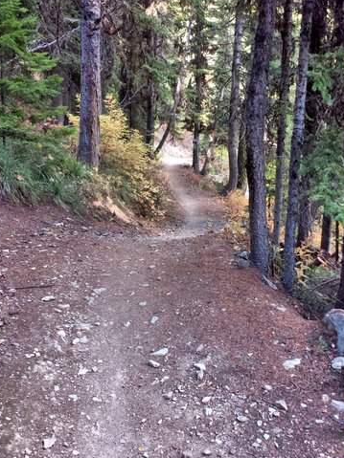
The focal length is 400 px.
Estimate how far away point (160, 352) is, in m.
4.590
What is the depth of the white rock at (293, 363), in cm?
446.1
